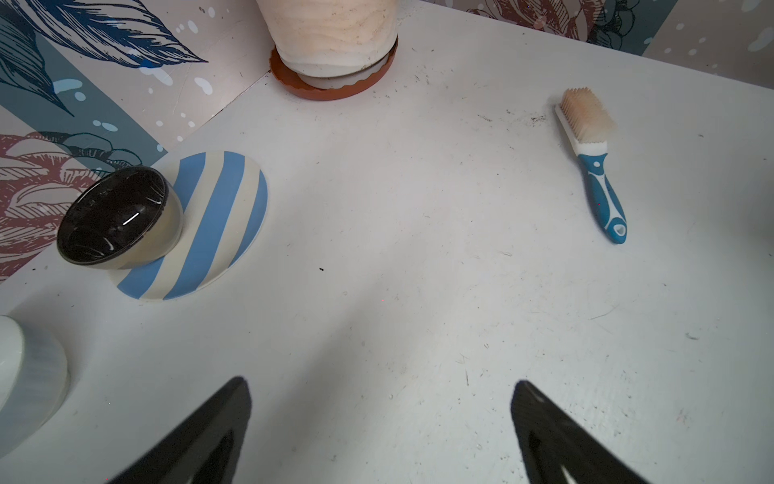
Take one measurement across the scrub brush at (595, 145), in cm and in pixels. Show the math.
Actual size ≈ 17.7 cm
Edges: (574, 88), (627, 230)
Apparent size = √((627 − 574)² + (230 − 88)²) = 152 px
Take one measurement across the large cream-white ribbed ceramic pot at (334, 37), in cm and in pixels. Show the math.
Actual size ≈ 18.1 cm
Edges: (273, 38), (395, 38)
Apparent size = 395 − 273 = 122 px
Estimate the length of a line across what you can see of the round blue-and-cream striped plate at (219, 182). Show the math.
Actual size ≈ 19.8 cm
Edges: (164, 299), (225, 151)
Apparent size = √((225 − 164)² + (299 − 151)²) = 160 px
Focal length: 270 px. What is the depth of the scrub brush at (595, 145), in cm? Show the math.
Depth = focal length × actual size ÷ apparent size = 270 × 17.7 ÷ 152 = 31.4 cm
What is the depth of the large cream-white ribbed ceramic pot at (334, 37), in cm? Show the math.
Depth = focal length × actual size ÷ apparent size = 270 × 18.1 ÷ 122 = 40.1 cm
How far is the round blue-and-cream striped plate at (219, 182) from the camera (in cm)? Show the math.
Depth = focal length × actual size ÷ apparent size = 270 × 19.8 ÷ 160 = 33.4 cm
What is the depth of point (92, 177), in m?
0.392
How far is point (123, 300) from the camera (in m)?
0.305
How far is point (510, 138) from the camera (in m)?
0.352
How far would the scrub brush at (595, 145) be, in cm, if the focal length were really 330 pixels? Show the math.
Depth = focal length × actual size ÷ apparent size = 330 × 17.7 ÷ 152 = 38.4 cm
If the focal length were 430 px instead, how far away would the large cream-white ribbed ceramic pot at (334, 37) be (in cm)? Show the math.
Depth = focal length × actual size ÷ apparent size = 430 × 18.1 ÷ 122 = 63.8 cm
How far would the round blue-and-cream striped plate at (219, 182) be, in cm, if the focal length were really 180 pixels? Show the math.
Depth = focal length × actual size ÷ apparent size = 180 × 19.8 ÷ 160 = 22.3 cm
